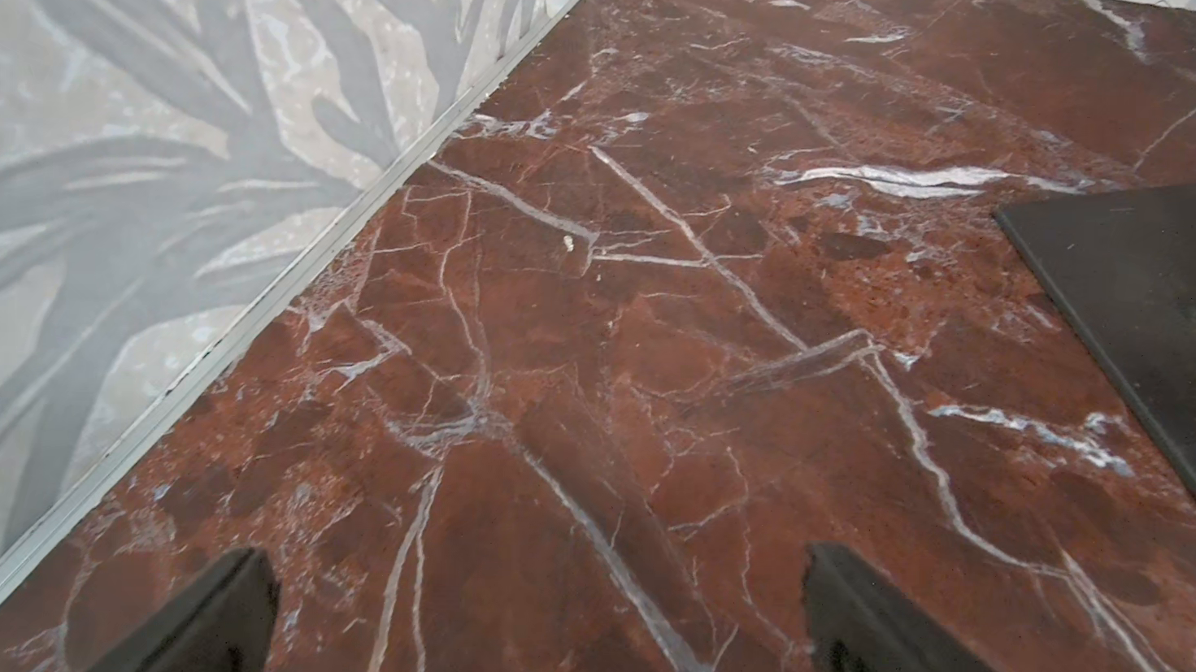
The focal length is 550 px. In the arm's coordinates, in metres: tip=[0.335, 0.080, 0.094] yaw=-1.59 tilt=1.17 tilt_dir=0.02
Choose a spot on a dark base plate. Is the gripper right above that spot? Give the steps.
Dark base plate: pixel (1176, 321)
Spot straight below the gripper: (565, 648)
Error right in the image ≈ 0.223 m
Error up in the image ≈ 0.087 m
Image right, in the arm's axes = (cos(yaw), sin(yaw)) = (cos(-1.59), sin(-1.59)) = (-0.019, -1.000)
Image up, in the arm's axes = (-sin(yaw), cos(yaw)) = (1.000, -0.019)
Move = error right × image right + error up × image up = 0.223 × (-0.019, -1.000) + 0.087 × (1.000, -0.019) = (0.083, -0.225) m
Goal = tip + move = (0.335, 0.080) + (0.083, -0.225) = (0.418, -0.145) m
Length of the move = √(0.083² + (-0.225)²) = 0.240 m
Lined up (within 0.02 m)? 0.240 ≥ 0.02, so no
